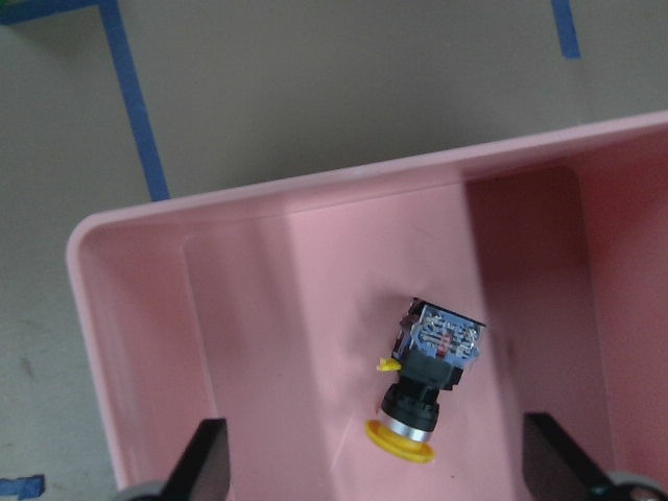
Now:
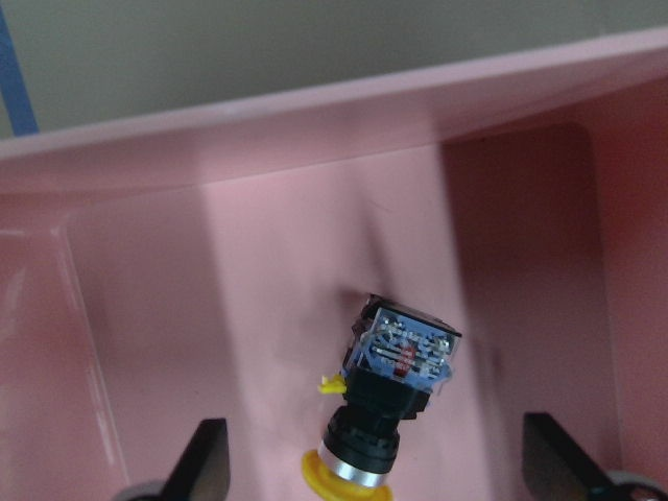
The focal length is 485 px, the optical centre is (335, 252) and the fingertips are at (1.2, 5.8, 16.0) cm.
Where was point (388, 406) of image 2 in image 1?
[432, 379]
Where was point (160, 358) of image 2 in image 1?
[252, 349]
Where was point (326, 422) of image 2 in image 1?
[381, 396]
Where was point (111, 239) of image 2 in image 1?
[217, 255]
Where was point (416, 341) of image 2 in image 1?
[453, 330]
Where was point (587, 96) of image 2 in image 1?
[573, 153]
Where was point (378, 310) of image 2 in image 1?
[424, 306]
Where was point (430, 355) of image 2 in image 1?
[463, 340]
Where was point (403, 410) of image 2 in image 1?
[443, 382]
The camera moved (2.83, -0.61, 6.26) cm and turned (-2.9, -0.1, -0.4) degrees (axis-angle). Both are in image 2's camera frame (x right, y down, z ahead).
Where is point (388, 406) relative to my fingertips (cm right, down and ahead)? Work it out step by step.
In image 1: (432, 379)
Lens distortion: small
Without the rotation = (432, 379) rotated by (2.9, 0.1, 0.4) degrees = (431, 354)
Shift in y = 354 - 406 = -52 px
Pixels from centre = 354 - 252 = 102 px
Depth = (focal length × move down - pixels from centre × move ahead) / shift = (485 × (-0.61) - 102 × 6.26) / (-52) = (-295.85 - 638.52) / (-52) = -934.37 / (-52) = 18.0 cm
Right of the camera = (x - centre x) × depth / focal length = (388 - 335) × 18.0 / 485 = 2.0 cm
Down from the camera = (y - centre y) × depth / focal length = (406 - 252) × 18.0 / 485 = 5.7 cm
From the fingertips = (right, down, depth) - fingertips = (2.0, 5.7, 18.0) - (1.2, 5.8, 16.0) = (0.8, -0.1, 2.0) cm
Between the fingers? no
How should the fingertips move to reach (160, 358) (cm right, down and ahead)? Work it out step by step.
In image 1: (252, 349)
Lens distortion: small
Without the rotation = (252, 349) rotated by (2.9, 0.1, 0.4) degrees = (253, 323)
Shift in x = 253 - 160 = 93 px
Pixels from centre = 253 - 335 = -82 px
Depth = (focal length × move right - pixels from centre × move ahead) / shift = (485 × 2.83 - (-82) × 6.26) / 93 = (1372.55 - (-513.32)) / 93 = 1885.87 / 93 = 20.3 cm
Right of the camera = (x - centre x) × depth / focal length = (160 - 335) × 20.3 / 485 = -7.3 cm
Down from the camera = (y - centre y) × depth / focal length = (358 - 252) × 20.3 / 485 = 4.4 cm
From the fingertips = (right, down, depth) - fingertips = (-7.3, 4.4, 20.3) - (1.2, 5.8, 16.0) = (-8.5, -1.4, 4.3) cm
Between the fingers? no
